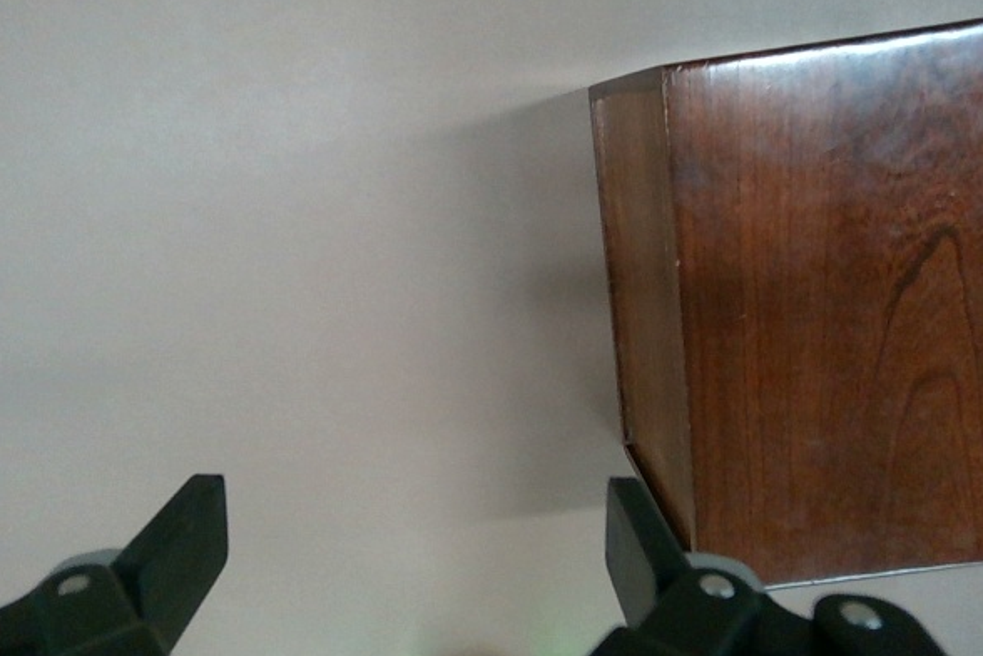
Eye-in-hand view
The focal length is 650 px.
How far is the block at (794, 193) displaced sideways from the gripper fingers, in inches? right: 8.1
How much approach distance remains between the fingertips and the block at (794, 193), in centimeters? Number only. 21.7
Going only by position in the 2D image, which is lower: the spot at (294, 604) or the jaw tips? the spot at (294, 604)
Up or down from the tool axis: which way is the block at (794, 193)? up
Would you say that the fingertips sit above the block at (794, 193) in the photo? no
